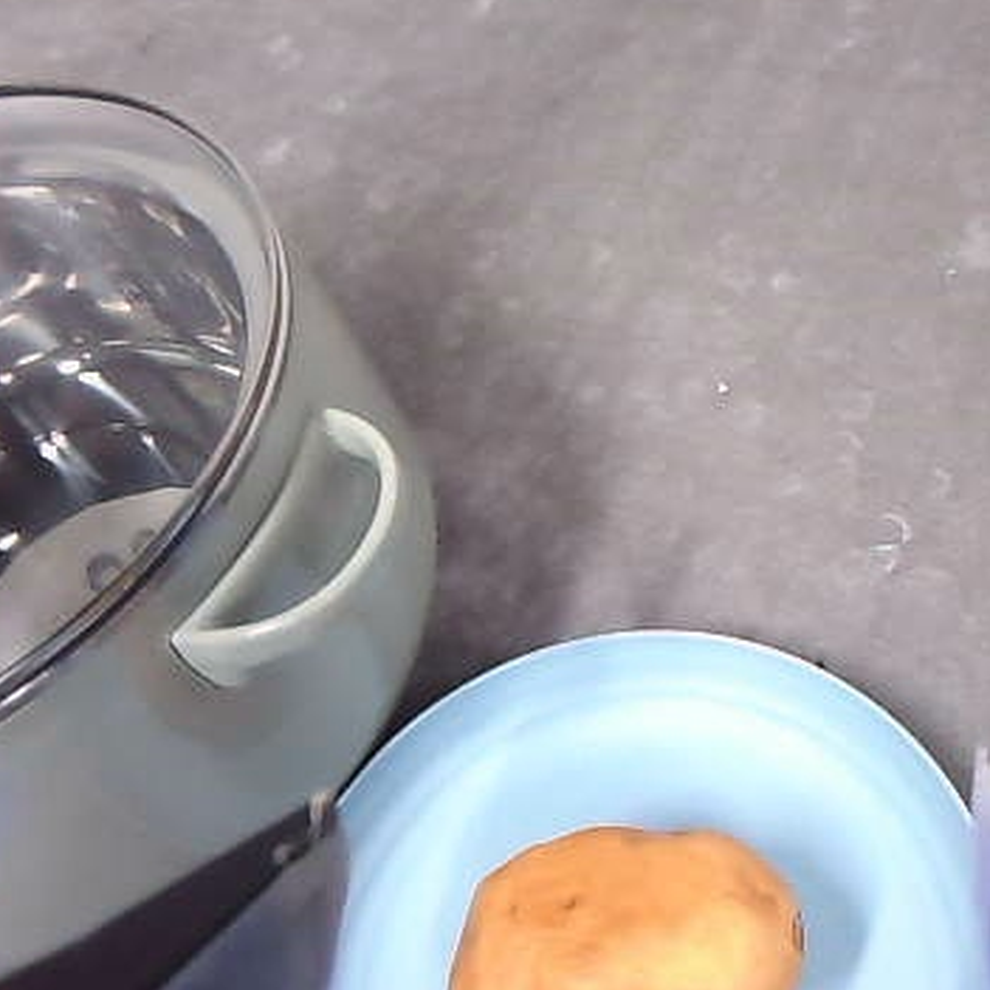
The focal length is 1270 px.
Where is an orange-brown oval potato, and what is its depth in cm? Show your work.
Position in the image: (621, 949)
Opposite edges: (458, 950), (802, 950)
Size in pixels = 802 − 458 = 344 px
Physical size ≈ 8.4 cm
Distance from the camera = focal length × physical size / size in pixels = 1270 × 8.4 / 344 = 31.0 cm
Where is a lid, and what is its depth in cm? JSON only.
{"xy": [12, 351], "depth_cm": 43.0}
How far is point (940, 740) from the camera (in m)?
0.38
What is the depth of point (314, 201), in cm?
55.2
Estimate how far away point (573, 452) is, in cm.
45.5
